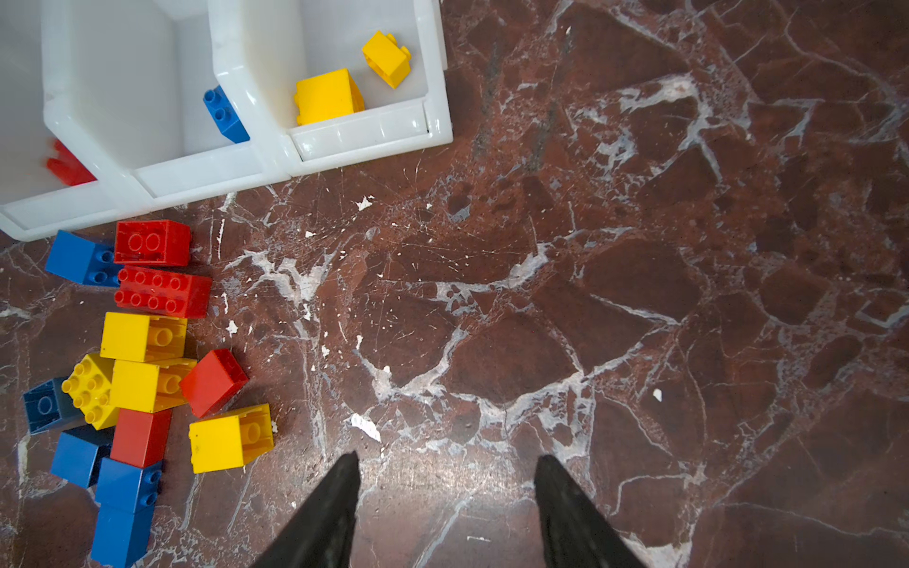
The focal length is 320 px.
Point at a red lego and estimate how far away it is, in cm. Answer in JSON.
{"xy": [162, 292], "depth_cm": 25.1}
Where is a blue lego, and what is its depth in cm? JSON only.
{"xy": [80, 261], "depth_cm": 24.9}
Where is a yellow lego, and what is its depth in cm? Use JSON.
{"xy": [228, 439], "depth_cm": 21.9}
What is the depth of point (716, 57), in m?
0.22
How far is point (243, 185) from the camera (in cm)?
23.4
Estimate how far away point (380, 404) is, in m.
0.24
